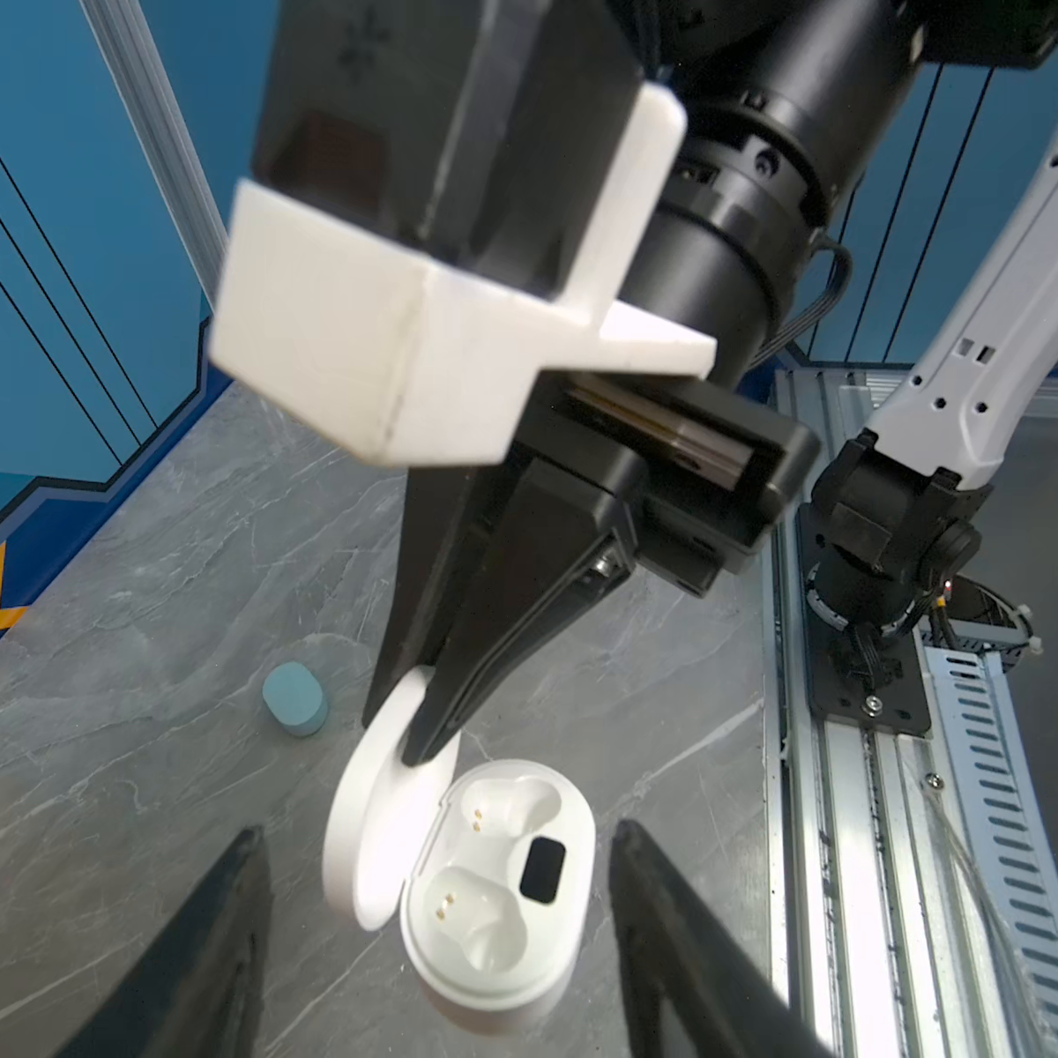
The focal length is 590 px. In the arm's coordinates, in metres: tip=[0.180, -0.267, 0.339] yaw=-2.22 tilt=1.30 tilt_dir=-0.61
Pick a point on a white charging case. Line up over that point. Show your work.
White charging case: at (499, 901)
Going straight down, the gripper lands at: (484, 953)
Gap right in the image ≈ 0.004 m
Gap up in the image ≈ 0.010 m
Image right, in the arm's axes = (cos(yaw), sin(yaw)) = (cos(-2.22), sin(-2.22)) = (-0.605, -0.797)
Image up, in the arm's axes = (-sin(yaw), cos(yaw)) = (0.797, -0.605)
Move = gap right × image right + gap up × image up = 0.004 × (-0.605, -0.797) + 0.010 × (0.797, -0.605) = (0.006, -0.009) m
Goal = tip + move = (0.180, -0.267) + (0.006, -0.009) = (0.186, -0.276) m
Distance to move = √(0.006² + (-0.009)²) = 0.011 m
Lined up to begin with (within 0.02 m)? 0.011 < 0.02, so yes
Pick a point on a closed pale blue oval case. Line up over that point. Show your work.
Closed pale blue oval case: at (296, 698)
Going straight down, the gripper lands at: (484, 953)
Gap right in the image ≈ -0.168 m
Gap up in the image ≈ 0.224 m
Image right, in the arm's axes = (cos(yaw), sin(yaw)) = (cos(-2.22), sin(-2.22)) = (-0.605, -0.797)
Image up, in the arm's axes = (-sin(yaw), cos(yaw)) = (0.797, -0.605)
Move = gap right × image right + gap up × image up = -0.168 × (-0.605, -0.797) + 0.224 × (0.797, -0.605) = (0.280, -0.002) m
Goal = tip + move = (0.180, -0.267) + (0.280, -0.002) = (0.460, -0.269) m
Distance to move = √(0.280² + (-0.002)²) = 0.280 m
Lined up to begin with (within 0.02 m)? 0.280 ≥ 0.02, so no
